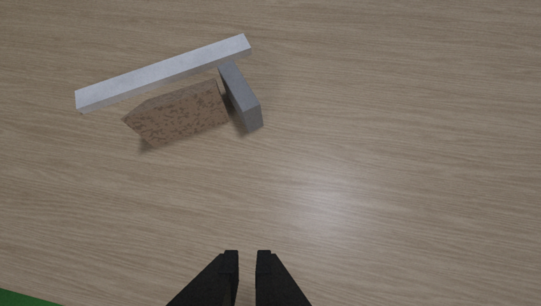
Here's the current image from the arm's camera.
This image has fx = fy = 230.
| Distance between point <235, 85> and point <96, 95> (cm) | 17.8 |
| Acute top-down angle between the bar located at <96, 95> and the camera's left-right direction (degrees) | 23 |
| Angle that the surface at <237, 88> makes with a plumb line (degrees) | 90 |
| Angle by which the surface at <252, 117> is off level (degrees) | 90 |
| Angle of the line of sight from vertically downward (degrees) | 24 |
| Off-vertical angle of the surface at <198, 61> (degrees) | 90 |
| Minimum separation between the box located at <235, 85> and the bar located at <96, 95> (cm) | 4.2 |
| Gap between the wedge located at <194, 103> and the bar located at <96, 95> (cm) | 1.2 |
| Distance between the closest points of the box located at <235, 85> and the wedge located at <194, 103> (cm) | 0.6 |
